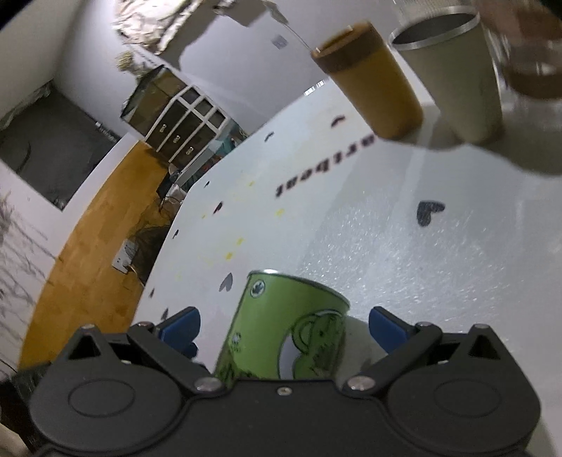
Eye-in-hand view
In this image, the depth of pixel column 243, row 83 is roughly 1057 millimeters.
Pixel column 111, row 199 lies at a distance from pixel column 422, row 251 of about 1406 millimeters.
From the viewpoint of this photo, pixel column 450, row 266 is 142 millimeters away.
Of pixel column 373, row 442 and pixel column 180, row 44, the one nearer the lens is pixel column 373, row 442.
